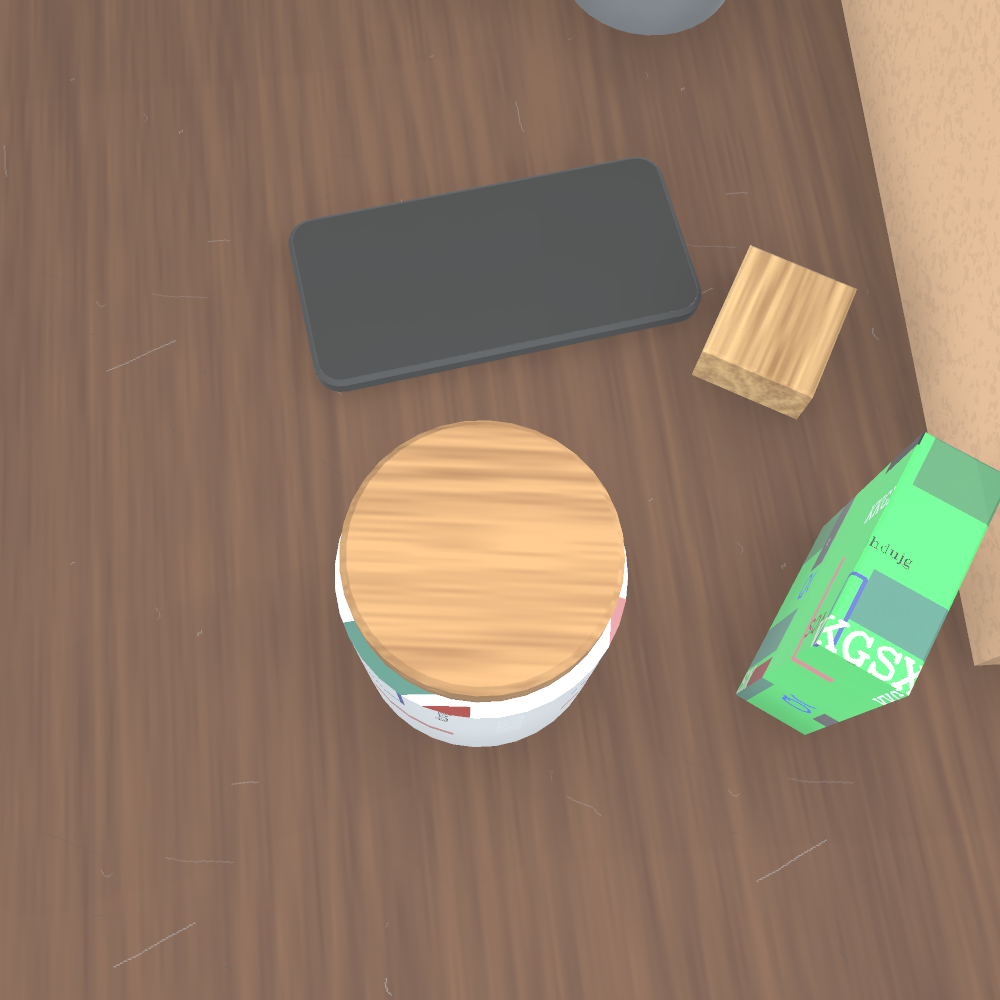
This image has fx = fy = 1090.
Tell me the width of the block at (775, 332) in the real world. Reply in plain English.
Just about 1.6 in.
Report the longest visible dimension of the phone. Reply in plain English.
It's 5.9 in long.
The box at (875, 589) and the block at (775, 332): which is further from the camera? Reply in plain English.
The block is further away.
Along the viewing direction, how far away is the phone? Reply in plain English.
16.3 in.
